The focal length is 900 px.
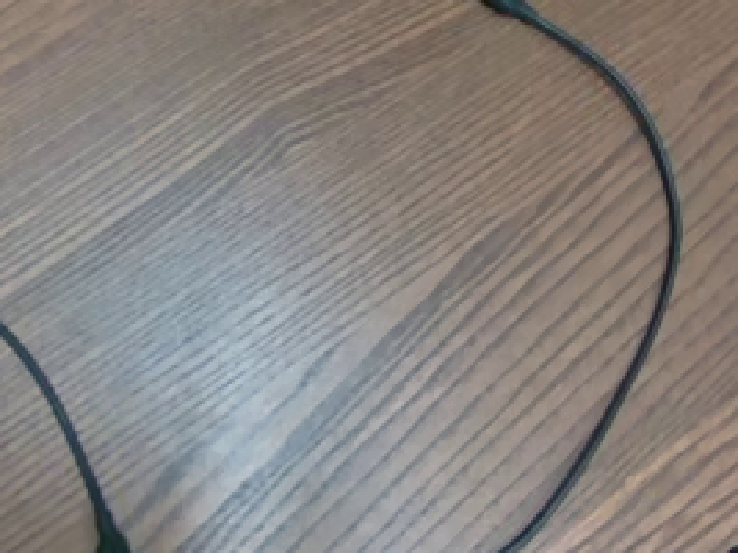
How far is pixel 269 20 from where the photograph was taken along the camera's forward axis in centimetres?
41.1

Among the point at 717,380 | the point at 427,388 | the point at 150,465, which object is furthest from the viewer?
the point at 717,380

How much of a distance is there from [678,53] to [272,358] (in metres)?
0.25

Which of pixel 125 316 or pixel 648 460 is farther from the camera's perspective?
pixel 648 460

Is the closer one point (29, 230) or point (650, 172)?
point (29, 230)

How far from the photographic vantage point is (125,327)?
364 millimetres

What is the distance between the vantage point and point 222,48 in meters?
0.40

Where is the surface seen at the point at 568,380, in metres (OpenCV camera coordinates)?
(0.086, 0.045, 0.397)

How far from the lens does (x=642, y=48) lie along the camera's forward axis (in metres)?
0.45

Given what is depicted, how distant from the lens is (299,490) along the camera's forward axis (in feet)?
1.19

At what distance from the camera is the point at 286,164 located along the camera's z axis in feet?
1.30

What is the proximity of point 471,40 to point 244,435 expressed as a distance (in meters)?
0.21

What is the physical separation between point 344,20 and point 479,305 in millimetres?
146

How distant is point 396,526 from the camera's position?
1.205 feet

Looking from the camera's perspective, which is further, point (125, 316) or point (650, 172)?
point (650, 172)

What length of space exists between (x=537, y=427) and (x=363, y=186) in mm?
128

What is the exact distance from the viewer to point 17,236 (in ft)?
1.20

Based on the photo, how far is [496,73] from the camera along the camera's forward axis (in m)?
0.43

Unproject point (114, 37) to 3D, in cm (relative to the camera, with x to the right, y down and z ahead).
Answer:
(-11.4, -10.7, 39.4)

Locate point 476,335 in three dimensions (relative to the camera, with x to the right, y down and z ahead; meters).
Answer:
(0.046, 0.026, 0.394)

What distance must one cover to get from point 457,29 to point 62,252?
21.0 cm

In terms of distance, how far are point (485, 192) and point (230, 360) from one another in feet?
0.45

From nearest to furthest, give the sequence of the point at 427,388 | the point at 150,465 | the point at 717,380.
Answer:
the point at 150,465, the point at 427,388, the point at 717,380
